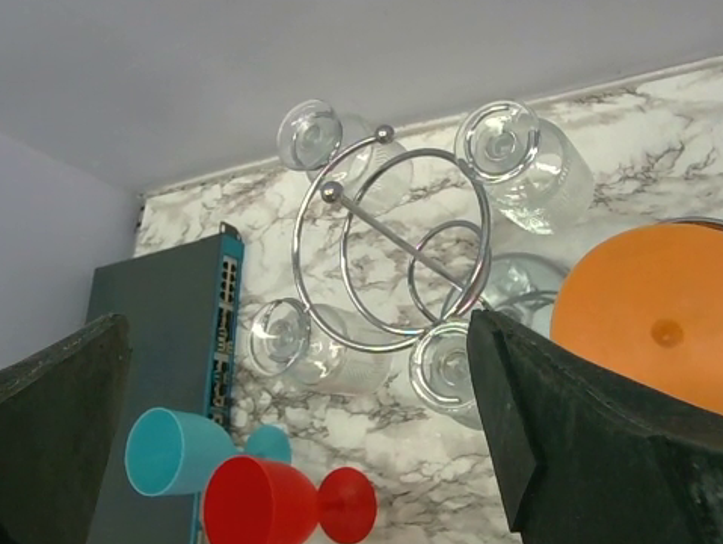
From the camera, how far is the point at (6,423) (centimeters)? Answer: 8.9 centimetres
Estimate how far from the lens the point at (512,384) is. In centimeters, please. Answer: 12.1 centimetres
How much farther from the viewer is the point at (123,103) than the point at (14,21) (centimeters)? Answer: 14.8 centimetres
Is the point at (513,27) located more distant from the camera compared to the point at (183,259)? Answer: no
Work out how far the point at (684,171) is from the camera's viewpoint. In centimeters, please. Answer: 54.0 centimetres
